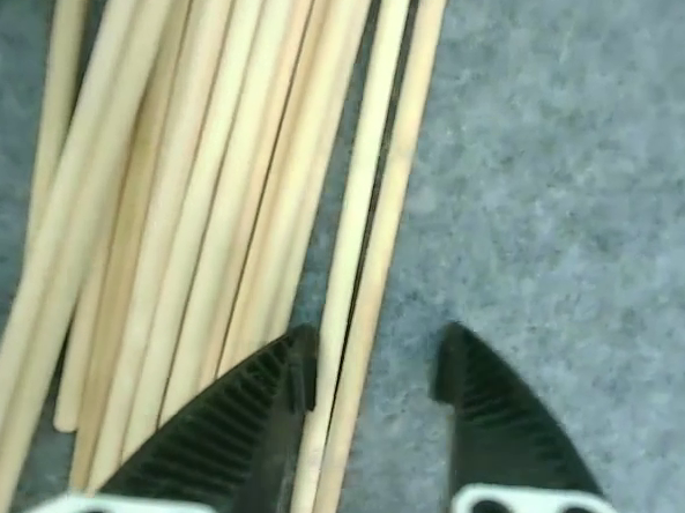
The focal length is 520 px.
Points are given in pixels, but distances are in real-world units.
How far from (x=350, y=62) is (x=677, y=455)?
0.13 meters

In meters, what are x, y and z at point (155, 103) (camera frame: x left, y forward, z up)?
(0.044, 0.124, 0.036)

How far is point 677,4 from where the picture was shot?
12.1 centimetres

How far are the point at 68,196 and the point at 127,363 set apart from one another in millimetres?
42

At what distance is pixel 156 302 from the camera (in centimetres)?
12.8

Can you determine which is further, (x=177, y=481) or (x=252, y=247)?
(x=252, y=247)

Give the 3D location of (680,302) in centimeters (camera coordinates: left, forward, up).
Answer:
(-8.4, 12.7, -1.1)

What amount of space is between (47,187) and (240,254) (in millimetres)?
48

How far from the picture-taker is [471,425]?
92 millimetres

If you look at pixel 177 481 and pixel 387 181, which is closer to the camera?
pixel 177 481

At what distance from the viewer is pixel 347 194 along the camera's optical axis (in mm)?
125

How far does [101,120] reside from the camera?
0.393ft

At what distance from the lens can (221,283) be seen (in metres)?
0.13

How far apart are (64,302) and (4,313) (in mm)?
20

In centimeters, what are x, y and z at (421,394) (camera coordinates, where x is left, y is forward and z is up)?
(-2.0, 13.1, -3.5)

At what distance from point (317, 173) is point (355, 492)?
0.08m

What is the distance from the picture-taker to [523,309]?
12.8cm

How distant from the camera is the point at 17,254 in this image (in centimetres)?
13.1

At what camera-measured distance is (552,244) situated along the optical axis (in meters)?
0.13

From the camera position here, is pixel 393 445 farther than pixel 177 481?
Yes

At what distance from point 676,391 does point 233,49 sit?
0.14 metres
